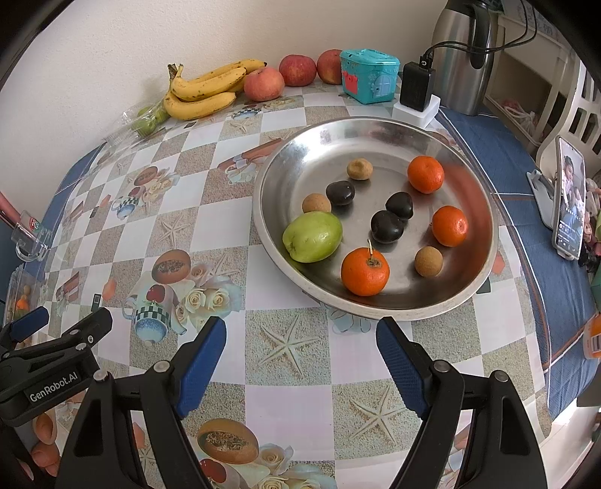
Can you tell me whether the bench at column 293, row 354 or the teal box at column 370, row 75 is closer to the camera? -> the bench
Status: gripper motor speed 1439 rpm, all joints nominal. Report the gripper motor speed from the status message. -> 1439 rpm
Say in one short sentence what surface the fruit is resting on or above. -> It is a table covered with a checkered cloth printed with starfish, flowers and cups.
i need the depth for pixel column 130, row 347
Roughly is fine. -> 18 cm
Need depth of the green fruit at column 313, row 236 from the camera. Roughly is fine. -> 17 cm
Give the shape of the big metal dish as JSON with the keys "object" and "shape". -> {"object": "big metal dish", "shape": "round"}
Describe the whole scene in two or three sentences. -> A shiny round metal dish holding small orange citrus fruits, a green fruit, and several dark and brown round items sits on a table with a patterned cloth. Behind it are bananas, reddish fruits, a teal box, a black charger plugged into a white power strip, and a metal flask. Two black gripper jaws with blue pads reach in from the bottom, and a phone stands at the right.
